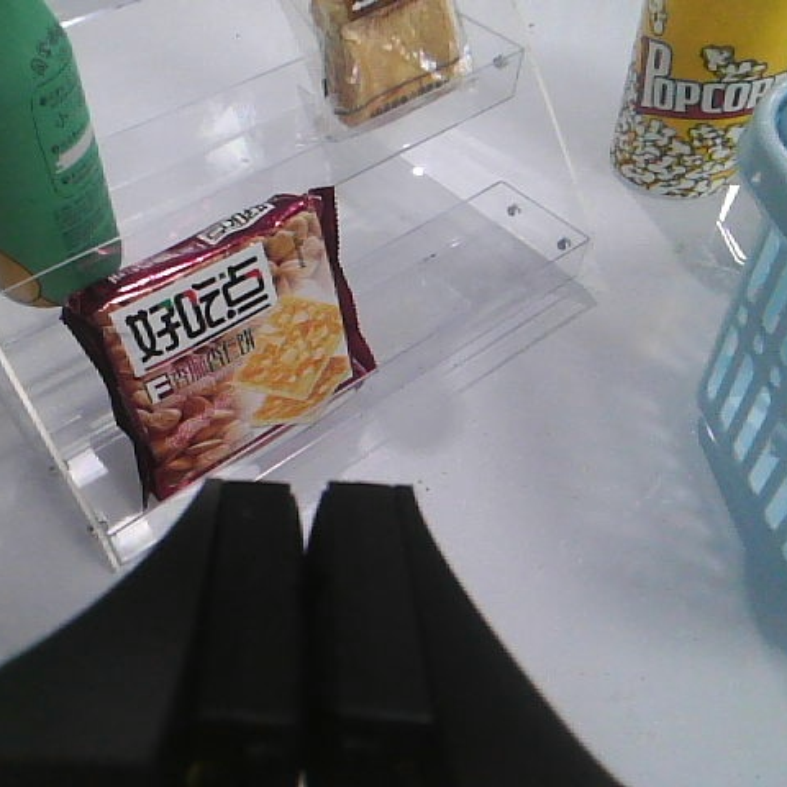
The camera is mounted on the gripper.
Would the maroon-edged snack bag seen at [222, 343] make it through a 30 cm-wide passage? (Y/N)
Y

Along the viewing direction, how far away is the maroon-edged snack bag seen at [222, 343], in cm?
38.6 cm

